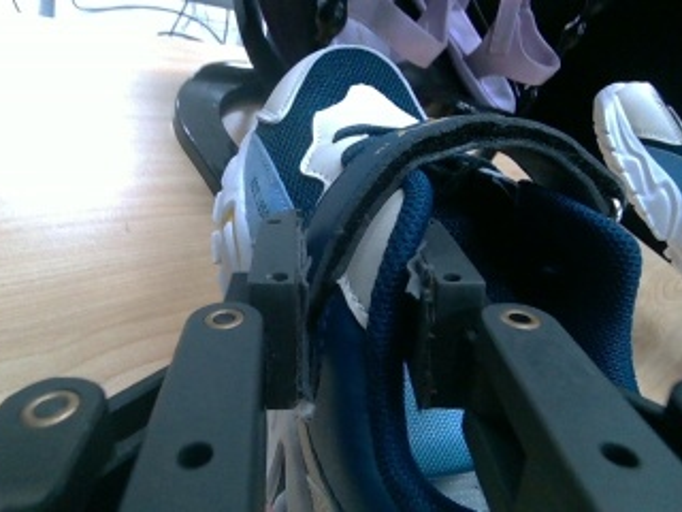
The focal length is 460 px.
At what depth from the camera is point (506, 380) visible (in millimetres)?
66

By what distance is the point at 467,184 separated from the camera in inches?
4.55

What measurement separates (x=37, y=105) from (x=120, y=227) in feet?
0.439

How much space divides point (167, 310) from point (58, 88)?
227 mm

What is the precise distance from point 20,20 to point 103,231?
273 millimetres

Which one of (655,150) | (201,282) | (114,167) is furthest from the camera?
(655,150)

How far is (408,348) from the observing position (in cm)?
9.1

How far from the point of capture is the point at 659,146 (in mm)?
341

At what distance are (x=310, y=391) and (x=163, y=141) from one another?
313 millimetres

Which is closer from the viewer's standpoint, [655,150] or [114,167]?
[114,167]

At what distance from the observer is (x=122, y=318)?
0.230m

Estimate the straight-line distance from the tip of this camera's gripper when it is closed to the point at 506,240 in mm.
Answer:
43

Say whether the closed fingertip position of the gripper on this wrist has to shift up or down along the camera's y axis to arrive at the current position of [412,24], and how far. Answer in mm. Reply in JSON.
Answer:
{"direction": "up", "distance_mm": 118}

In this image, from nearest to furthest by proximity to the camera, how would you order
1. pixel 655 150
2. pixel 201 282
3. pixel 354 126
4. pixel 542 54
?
pixel 354 126
pixel 201 282
pixel 655 150
pixel 542 54

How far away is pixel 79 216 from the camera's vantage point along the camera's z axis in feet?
0.867

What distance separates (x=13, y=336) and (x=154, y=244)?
0.092 m

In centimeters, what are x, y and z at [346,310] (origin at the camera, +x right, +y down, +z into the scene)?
(0.1, 1.1, 9.1)

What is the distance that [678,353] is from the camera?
45.2 cm

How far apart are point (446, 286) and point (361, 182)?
1.02 inches

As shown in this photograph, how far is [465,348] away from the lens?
0.270 ft

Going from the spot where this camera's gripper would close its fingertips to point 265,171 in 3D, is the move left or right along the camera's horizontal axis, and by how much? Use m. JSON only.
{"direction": "left", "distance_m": 0.024}

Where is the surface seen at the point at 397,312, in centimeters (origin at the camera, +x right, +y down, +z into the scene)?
(1.1, 1.1, 8.9)

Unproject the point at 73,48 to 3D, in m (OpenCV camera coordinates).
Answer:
(-0.238, -0.185, 0.396)

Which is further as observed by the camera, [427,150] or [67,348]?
[67,348]

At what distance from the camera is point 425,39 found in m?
0.253

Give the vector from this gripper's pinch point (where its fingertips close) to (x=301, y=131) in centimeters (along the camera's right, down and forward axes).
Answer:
(-1.3, -3.8, 5.1)

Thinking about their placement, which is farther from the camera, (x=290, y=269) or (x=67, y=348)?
(x=67, y=348)
